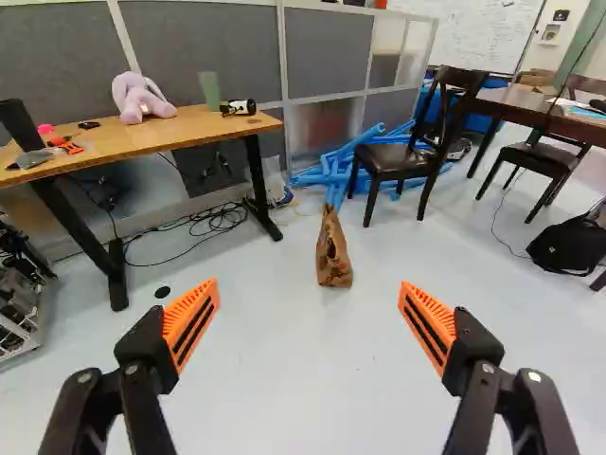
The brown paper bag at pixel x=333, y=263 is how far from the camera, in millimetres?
1064 mm

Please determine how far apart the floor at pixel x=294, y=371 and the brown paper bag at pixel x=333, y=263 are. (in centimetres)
47.6 cm

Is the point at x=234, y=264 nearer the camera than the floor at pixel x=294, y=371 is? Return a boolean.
False

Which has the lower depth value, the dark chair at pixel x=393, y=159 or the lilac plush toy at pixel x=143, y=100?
The lilac plush toy

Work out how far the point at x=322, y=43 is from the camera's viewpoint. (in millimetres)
1601 mm

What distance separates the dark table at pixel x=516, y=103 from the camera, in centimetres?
111.4 cm

